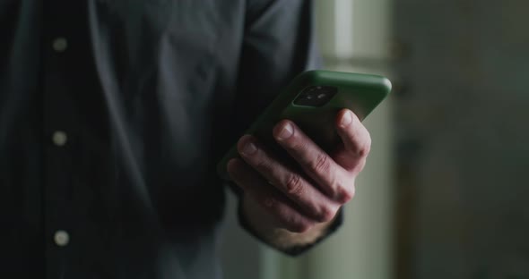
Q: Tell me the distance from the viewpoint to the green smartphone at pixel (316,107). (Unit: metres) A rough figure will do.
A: I'd estimate 0.59 metres.
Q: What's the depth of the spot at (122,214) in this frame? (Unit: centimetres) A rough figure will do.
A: It's about 68 centimetres away.
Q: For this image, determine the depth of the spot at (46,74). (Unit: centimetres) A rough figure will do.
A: 66 centimetres.
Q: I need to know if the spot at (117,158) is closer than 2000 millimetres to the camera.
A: yes
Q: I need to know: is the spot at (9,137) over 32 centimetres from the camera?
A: yes
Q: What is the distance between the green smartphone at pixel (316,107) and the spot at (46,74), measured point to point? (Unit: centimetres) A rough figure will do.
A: Around 21 centimetres, point to point.
